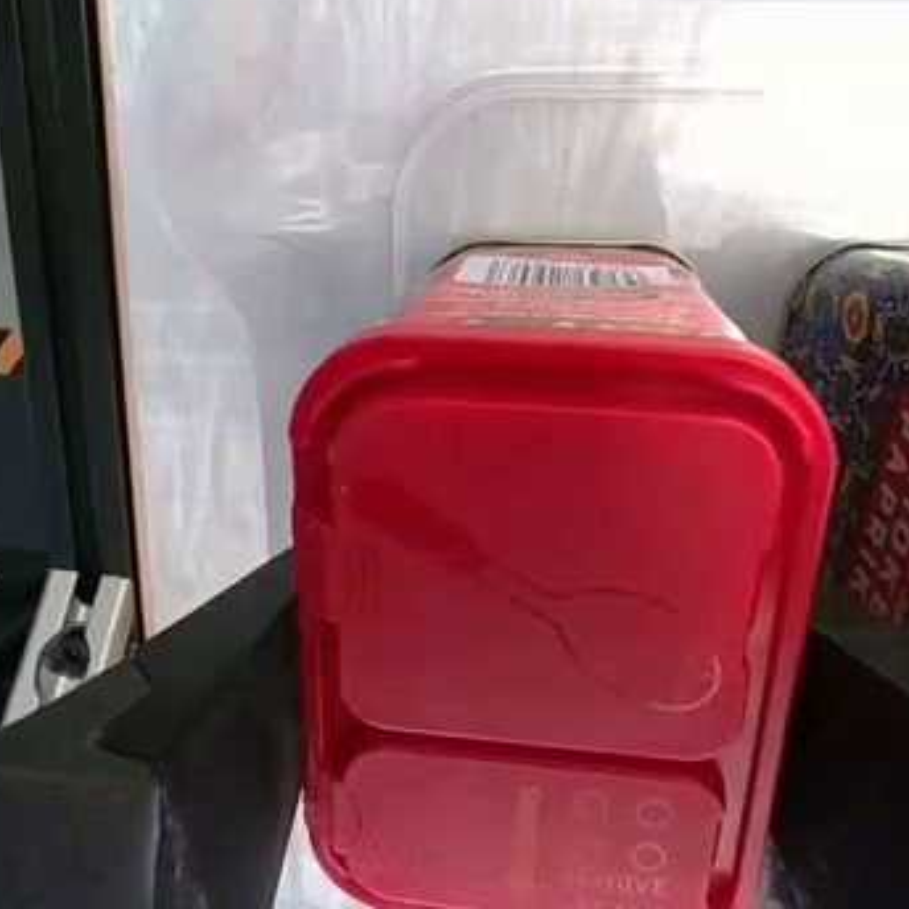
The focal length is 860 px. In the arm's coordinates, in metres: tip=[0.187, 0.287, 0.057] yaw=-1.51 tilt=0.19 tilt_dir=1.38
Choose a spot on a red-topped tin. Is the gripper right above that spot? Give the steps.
Red-topped tin: pixel (569, 461)
Where the gripper would land: (511, 582)
Gap right in the image ≈ 0.007 m
Gap up in the image ≈ 0.028 m
Image right, in the arm's axes = (cos(yaw), sin(yaw)) = (cos(-1.51), sin(-1.51)) = (0.061, -0.998)
Image up, in the arm's axes = (-sin(yaw), cos(yaw)) = (0.998, 0.061)
Move = gap right × image right + gap up × image up = 0.007 × (0.061, -0.998) + 0.028 × (0.998, 0.061) = (0.028, -0.005) m
Target = tip + move = (0.187, 0.287) + (0.028, -0.005) = (0.215, 0.282) m
Length of the move = √(0.028² + (-0.005)²) = 0.028 m
Lined up (within 0.02 m)? 0.028 ≥ 0.02, so no
